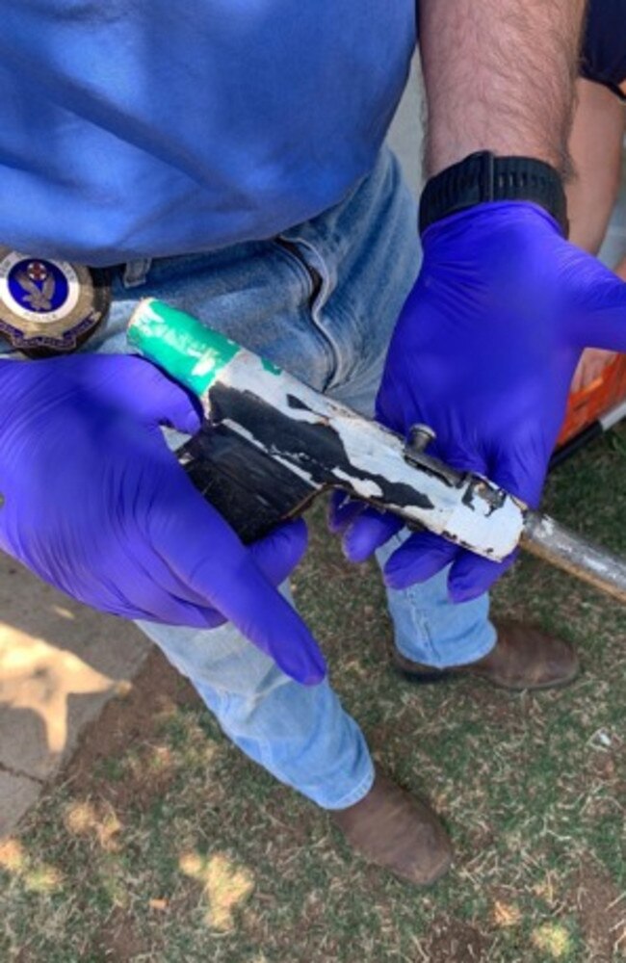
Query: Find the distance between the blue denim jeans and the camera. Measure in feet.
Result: About 5.4 feet.
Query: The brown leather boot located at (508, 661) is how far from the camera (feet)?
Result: Depth: 7.3 feet.
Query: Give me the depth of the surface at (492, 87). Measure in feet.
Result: Roughly 5.0 feet from the viewpoint.
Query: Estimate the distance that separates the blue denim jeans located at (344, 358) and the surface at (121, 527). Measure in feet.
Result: Close to 1.2 feet.
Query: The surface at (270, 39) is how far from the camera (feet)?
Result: Maybe 4.4 feet.
